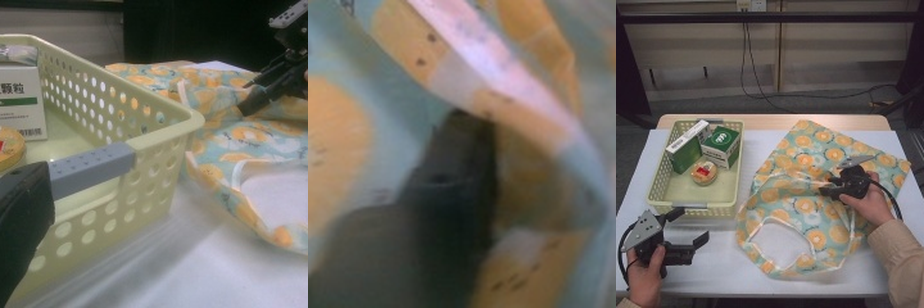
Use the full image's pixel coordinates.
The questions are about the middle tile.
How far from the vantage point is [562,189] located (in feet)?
0.28

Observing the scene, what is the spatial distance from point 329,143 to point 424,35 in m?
0.04

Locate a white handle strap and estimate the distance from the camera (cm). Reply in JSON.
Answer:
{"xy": [449, 28], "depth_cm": 9.4}

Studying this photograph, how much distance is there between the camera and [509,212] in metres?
0.09

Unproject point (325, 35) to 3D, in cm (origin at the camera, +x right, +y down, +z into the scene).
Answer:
(-3.5, -3.1, 13.6)

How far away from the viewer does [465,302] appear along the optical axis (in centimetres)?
8.0

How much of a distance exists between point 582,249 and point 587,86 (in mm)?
32

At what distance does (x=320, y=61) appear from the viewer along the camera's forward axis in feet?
0.44

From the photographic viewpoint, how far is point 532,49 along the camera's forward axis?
0.318ft

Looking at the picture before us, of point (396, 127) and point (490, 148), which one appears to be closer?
point (490, 148)

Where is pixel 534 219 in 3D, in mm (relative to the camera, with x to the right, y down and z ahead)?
(13, 11, 87)

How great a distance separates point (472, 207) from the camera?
0.07 m

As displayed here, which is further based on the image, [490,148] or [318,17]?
[318,17]

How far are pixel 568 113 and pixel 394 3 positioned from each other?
1.61 inches

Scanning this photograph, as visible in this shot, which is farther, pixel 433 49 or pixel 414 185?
pixel 433 49

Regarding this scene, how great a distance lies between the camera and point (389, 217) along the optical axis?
7.3cm

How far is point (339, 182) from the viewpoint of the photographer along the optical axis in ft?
0.39
